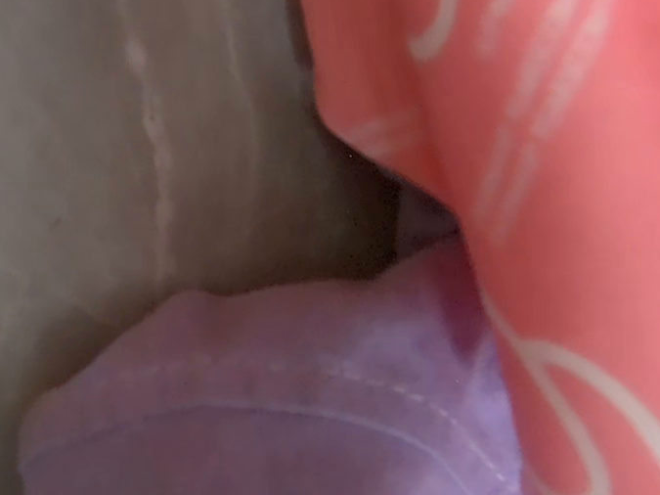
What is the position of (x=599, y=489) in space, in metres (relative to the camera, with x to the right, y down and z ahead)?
(0.027, 0.023, 0.072)

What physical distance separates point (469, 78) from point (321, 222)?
53mm

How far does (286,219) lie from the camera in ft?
0.364

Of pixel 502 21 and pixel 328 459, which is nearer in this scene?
pixel 502 21

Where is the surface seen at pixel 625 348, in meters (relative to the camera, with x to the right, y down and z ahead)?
(0.027, 0.009, 0.066)

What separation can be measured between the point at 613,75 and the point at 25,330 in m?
0.073

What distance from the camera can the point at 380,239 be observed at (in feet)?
0.411

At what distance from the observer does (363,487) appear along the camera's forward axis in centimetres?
8.6

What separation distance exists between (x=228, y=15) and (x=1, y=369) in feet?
0.192

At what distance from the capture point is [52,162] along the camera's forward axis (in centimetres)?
8.5

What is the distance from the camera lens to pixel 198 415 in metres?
0.081

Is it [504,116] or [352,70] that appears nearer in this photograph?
[504,116]

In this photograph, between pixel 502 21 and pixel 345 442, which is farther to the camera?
pixel 345 442

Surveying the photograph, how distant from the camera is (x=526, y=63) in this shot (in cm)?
6.3

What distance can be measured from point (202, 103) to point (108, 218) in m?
0.022

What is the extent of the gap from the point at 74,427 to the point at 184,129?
4.3cm

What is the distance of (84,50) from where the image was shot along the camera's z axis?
0.282 feet

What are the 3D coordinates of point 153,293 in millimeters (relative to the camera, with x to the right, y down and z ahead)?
(-27, 7, 96)

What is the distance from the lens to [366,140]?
9.8 cm

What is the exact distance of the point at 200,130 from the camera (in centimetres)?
9.9
